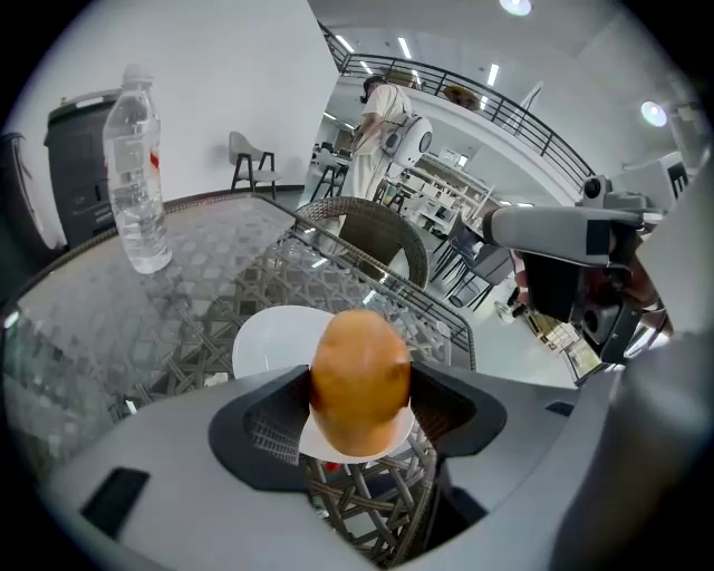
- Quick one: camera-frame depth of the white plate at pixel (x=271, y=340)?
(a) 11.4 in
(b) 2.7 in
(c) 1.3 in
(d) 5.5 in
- (d) 5.5 in
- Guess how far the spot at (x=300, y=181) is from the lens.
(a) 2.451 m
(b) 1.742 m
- (a) 2.451 m
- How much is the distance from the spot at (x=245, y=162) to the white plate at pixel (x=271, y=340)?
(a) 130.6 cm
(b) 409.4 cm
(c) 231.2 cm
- (c) 231.2 cm
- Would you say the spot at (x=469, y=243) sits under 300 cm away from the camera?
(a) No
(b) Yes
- (b) Yes
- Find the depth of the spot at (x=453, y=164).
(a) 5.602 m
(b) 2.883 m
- (b) 2.883 m
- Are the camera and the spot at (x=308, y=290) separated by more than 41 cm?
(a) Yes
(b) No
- (b) No
